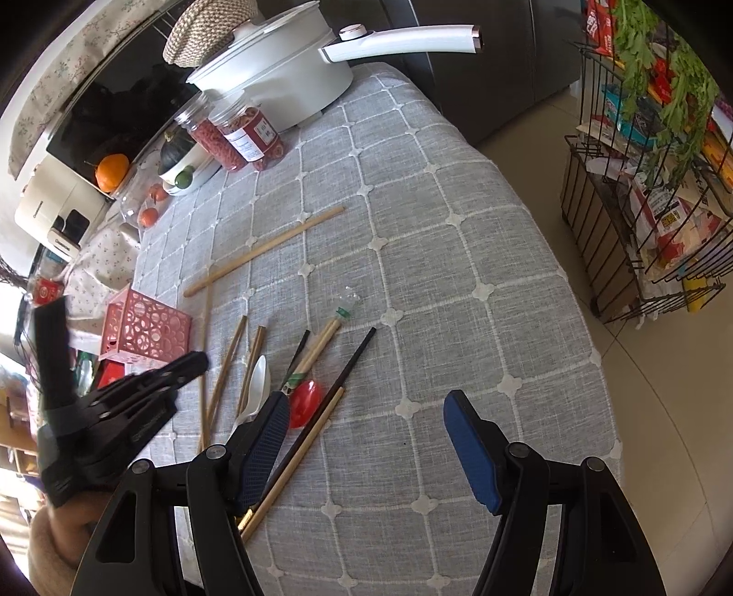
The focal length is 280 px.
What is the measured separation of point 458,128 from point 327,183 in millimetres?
412

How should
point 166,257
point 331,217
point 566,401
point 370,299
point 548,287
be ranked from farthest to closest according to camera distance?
point 166,257
point 331,217
point 370,299
point 548,287
point 566,401

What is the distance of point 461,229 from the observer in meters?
0.214

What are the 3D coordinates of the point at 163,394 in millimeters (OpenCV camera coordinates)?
(-131, 46, 142)

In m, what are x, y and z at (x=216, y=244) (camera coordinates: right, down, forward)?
(-0.201, -0.103, 0.325)

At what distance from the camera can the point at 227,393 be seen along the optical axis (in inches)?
9.82

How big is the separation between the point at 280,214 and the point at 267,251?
0.157ft

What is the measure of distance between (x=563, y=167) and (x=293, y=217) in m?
0.659

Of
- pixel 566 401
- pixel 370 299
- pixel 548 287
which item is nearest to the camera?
pixel 566 401

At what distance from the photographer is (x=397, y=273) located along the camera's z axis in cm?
22.4

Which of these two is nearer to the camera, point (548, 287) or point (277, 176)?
point (548, 287)

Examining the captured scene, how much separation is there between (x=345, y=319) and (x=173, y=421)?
25.5 centimetres

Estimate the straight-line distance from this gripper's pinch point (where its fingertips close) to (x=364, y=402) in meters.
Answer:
0.075

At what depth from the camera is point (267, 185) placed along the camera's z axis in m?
0.324

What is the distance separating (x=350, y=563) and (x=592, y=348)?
241mm

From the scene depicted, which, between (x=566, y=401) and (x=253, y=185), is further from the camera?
(x=253, y=185)

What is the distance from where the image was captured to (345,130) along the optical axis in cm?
30.4

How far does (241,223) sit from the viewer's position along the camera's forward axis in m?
0.318

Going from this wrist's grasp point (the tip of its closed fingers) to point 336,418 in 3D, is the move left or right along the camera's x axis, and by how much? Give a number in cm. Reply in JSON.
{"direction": "left", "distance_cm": 2.5}

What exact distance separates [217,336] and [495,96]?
730 millimetres

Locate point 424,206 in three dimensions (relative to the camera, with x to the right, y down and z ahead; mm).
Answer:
(50, -103, 233)

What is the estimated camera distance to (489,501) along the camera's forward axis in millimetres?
59

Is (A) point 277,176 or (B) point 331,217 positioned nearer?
(B) point 331,217

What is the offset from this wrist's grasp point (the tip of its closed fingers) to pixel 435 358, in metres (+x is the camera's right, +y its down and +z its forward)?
(0.046, -0.011, 0.063)

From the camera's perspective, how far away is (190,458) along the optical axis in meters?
0.245

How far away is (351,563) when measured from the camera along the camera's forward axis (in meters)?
0.159

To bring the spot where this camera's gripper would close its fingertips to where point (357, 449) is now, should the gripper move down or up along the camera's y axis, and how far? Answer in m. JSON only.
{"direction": "down", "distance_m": 0.056}
